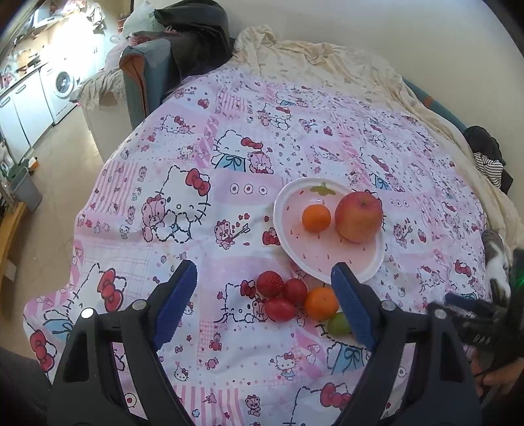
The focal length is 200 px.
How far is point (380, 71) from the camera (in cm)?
100.2
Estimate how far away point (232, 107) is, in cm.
45.0
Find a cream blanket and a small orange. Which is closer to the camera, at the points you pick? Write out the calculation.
Cream blanket: pixel (327, 66), depth ≈ 101.9 cm
Small orange: pixel (316, 217), depth ≈ 28.6 cm
Compare the depths: 28.6 < 101.9
Closer: small orange
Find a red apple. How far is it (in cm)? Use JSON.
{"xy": [359, 217], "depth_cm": 26.8}
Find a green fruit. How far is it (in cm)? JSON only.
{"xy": [338, 323], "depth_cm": 19.7}
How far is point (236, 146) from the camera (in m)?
0.376
